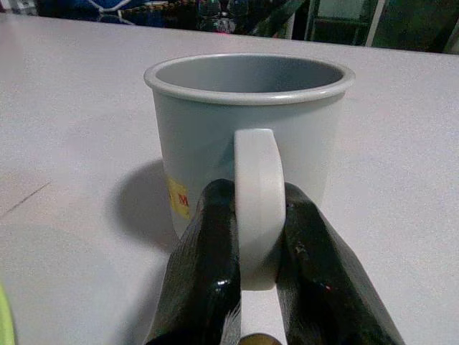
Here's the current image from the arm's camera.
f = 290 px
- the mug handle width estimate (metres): 0.012
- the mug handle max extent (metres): 0.049
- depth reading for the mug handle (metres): 0.074
